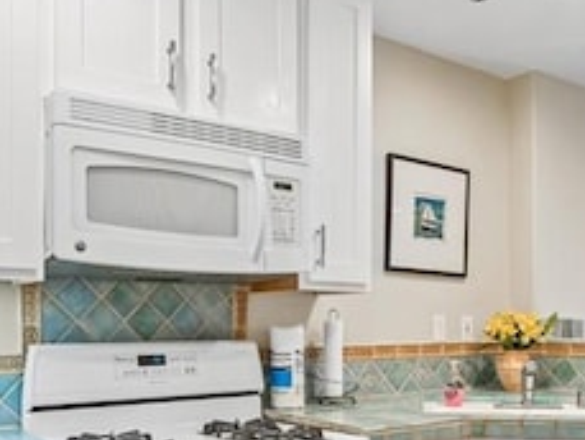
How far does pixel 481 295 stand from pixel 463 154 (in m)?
0.63

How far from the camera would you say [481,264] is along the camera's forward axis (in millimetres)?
3246

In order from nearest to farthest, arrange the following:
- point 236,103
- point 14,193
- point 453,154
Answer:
1. point 14,193
2. point 236,103
3. point 453,154

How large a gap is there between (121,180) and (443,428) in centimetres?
117

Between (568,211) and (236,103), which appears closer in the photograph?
(236,103)

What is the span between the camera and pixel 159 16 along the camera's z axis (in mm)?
2105

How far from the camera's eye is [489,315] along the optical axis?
3.23 m

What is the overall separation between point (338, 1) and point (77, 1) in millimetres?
896

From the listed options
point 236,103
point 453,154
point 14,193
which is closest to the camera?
point 14,193

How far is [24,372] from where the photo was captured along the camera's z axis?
6.50 ft

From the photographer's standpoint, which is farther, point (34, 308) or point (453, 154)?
point (453, 154)

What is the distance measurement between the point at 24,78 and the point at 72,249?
1.43 ft

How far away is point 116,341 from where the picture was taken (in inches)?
85.8

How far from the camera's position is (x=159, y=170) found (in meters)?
1.98

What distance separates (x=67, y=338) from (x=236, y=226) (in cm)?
60

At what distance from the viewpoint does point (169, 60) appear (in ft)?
6.90

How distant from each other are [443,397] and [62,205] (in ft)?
5.50

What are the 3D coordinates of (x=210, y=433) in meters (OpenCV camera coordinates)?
(-0.24, 0.62, 1.99)

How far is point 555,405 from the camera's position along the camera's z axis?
8.29 feet

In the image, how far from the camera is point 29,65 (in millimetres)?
1872

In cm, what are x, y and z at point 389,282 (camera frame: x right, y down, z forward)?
(40, 27, 292)

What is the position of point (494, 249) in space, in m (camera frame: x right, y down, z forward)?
(0.92, 0.15, 3.30)
